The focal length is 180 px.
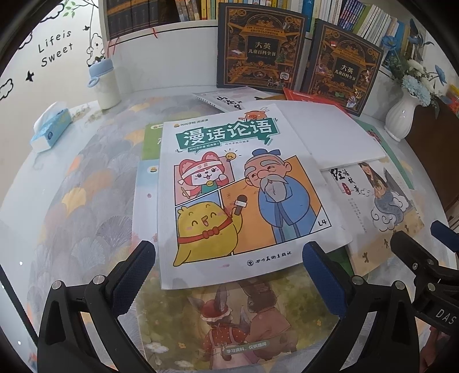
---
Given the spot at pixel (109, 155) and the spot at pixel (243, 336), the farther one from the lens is the spot at pixel (109, 155).
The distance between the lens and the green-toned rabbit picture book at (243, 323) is 11 centimetres.
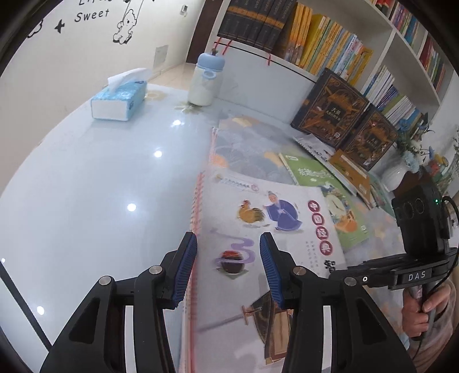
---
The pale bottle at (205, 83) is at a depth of 36 centimetres.
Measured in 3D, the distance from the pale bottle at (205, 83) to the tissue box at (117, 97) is 20 centimetres.
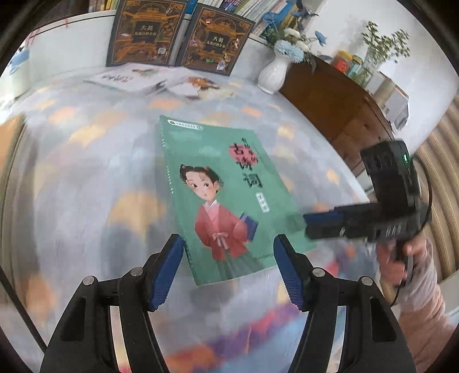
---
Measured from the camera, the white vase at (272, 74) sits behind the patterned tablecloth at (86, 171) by 36 centimetres.
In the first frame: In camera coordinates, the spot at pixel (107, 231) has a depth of 15 centimetres.
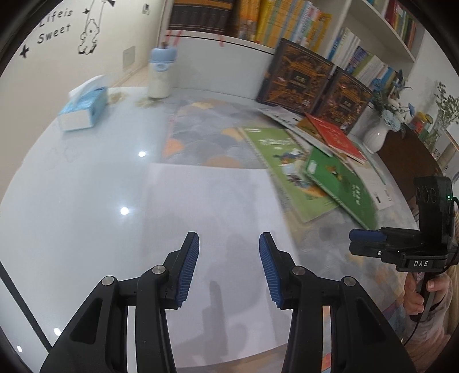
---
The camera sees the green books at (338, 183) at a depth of 31 centimetres.
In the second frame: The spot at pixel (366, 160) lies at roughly 55 centimetres from the camera.
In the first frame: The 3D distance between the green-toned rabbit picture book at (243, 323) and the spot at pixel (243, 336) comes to 1 centimetre.
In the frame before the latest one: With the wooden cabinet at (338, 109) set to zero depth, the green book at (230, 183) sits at -26 centimetres.
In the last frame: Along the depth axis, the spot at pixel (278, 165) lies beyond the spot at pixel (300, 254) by 9 centimetres.
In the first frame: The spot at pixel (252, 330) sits 11 centimetres from the camera.
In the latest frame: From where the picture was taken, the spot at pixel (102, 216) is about 18 centimetres away.
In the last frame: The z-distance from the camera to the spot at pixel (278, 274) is 8 centimetres.
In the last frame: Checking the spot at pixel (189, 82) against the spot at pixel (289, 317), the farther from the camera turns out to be the spot at pixel (189, 82).
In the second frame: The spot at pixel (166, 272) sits 8 centimetres from the camera.
